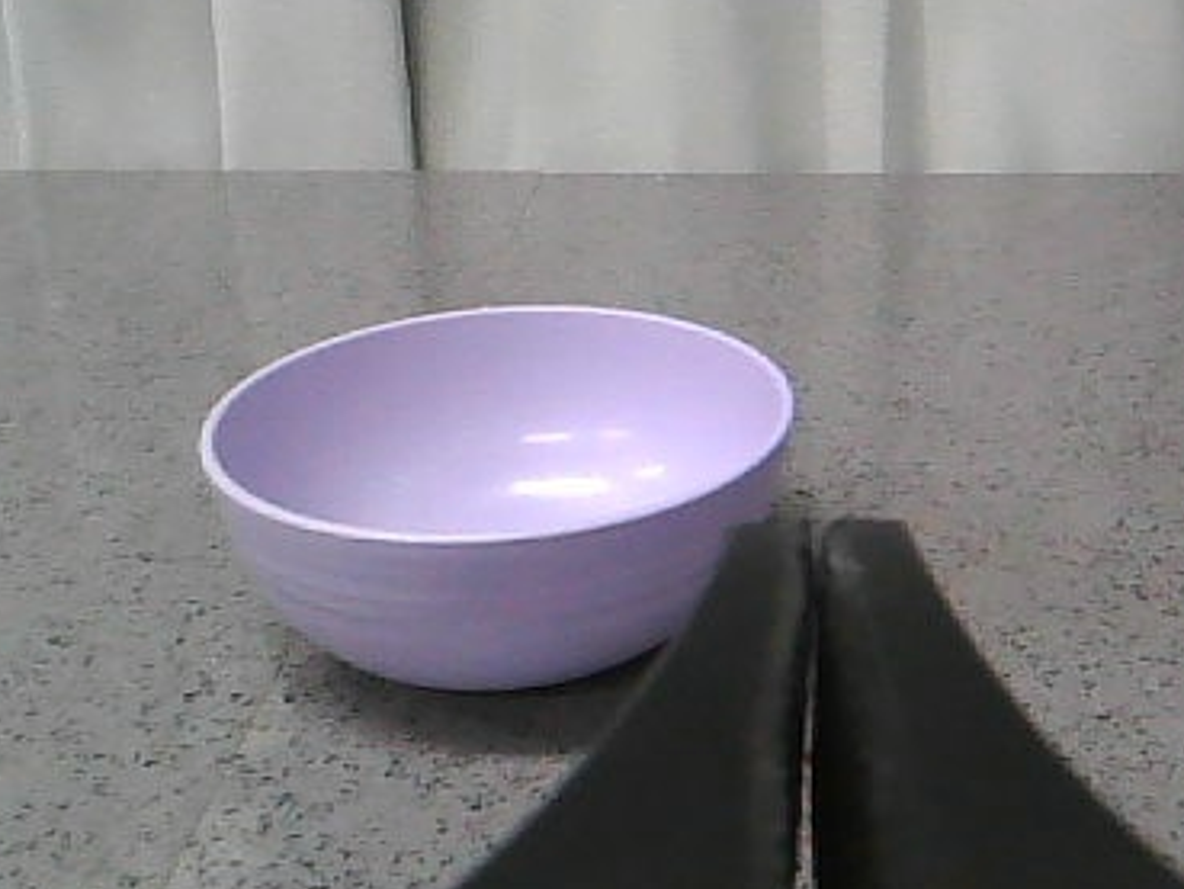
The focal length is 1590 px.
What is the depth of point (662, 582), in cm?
33.3
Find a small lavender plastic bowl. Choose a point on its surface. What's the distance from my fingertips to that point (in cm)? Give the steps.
Where the fingertips would meet: pixel (822, 640), depth ≈ 12.0 cm
Small lavender plastic bowl: pixel (482, 499), depth ≈ 41.4 cm
Ahead = object depth − fingertip depth = 41.4 − 12.0 = 29.4 cm
Right of the fingertips ≈ -8.8 cm
Down from the fingertips ≈ 3.7 cm
Straight-line distance = √(ahead² + right² + down²) = √(29.4² + (-8.8)² + 3.7²) = 30.9 cm
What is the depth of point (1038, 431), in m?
0.51
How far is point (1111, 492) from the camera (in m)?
0.47
